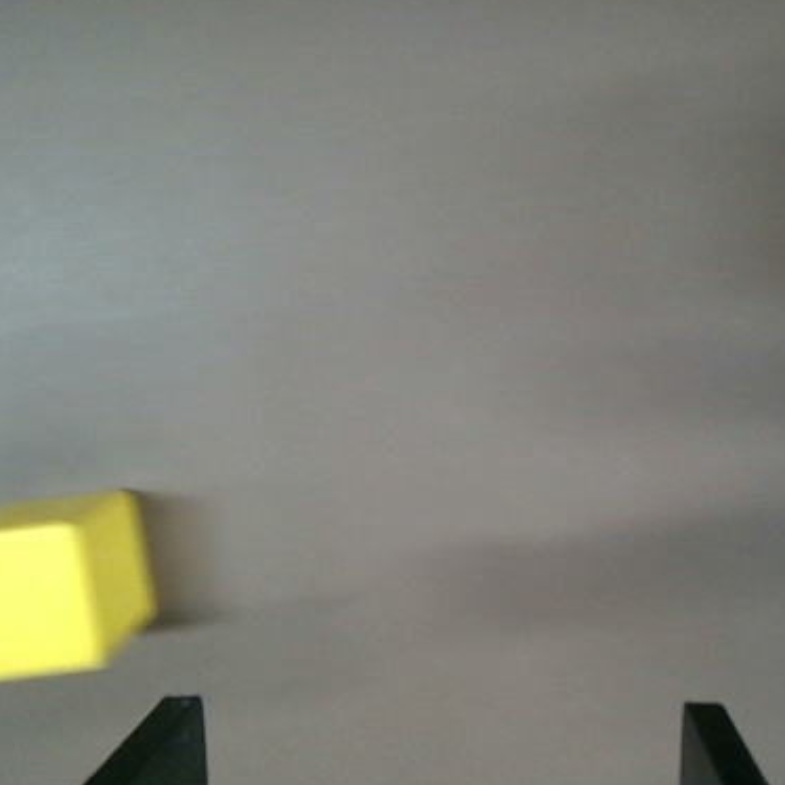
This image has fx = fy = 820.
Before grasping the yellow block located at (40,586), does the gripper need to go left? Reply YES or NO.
YES
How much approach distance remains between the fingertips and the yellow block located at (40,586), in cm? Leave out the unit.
9.5
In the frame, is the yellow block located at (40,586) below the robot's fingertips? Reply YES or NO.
NO
